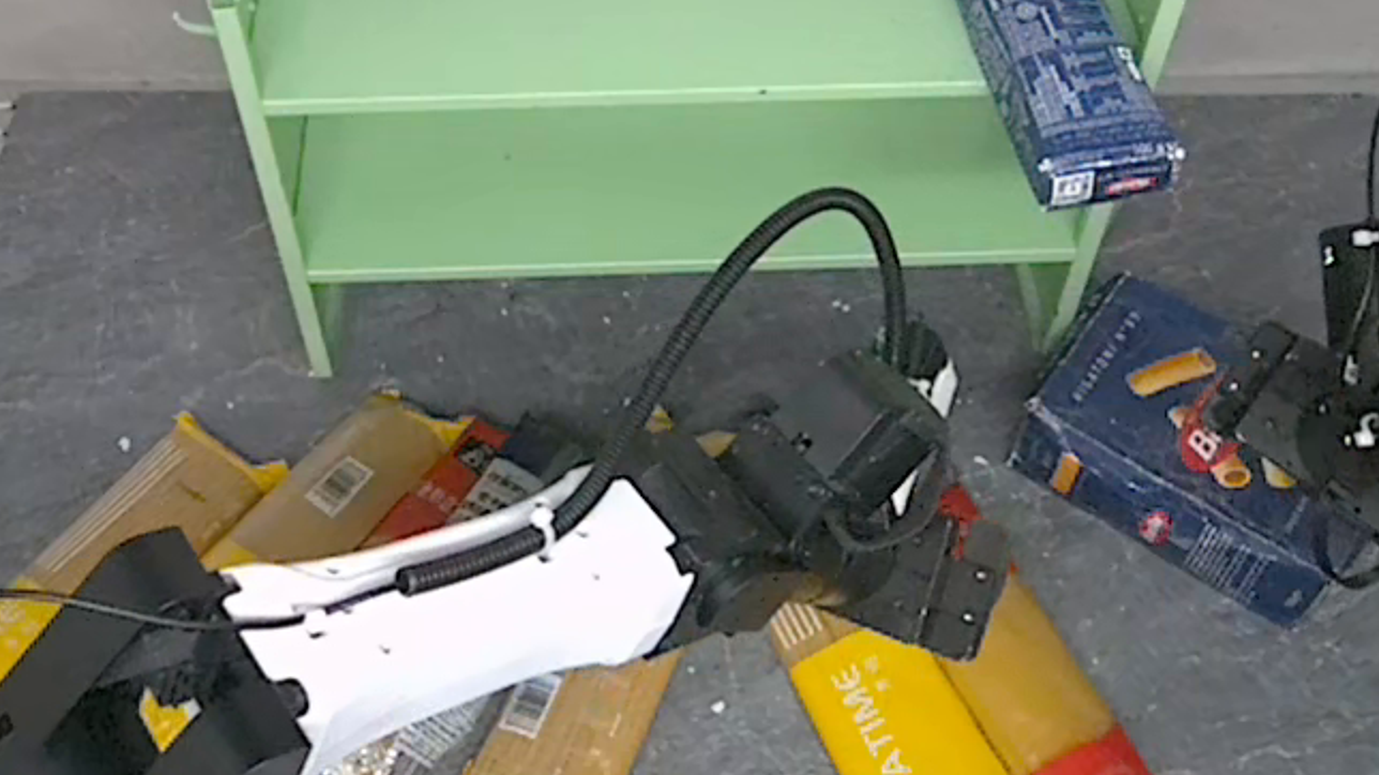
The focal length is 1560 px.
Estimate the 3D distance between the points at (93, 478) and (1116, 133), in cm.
66.6
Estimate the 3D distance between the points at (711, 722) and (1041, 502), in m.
0.261
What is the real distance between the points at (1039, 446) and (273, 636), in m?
0.617
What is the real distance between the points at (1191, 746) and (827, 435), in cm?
40.7
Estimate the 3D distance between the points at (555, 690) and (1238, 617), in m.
0.419
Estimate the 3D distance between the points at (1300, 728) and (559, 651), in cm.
55.4
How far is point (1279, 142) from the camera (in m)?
1.199
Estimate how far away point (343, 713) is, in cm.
49.0
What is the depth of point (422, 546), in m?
0.545
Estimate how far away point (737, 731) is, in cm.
90.3
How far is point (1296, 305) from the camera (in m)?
1.102
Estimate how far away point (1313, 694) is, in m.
0.918
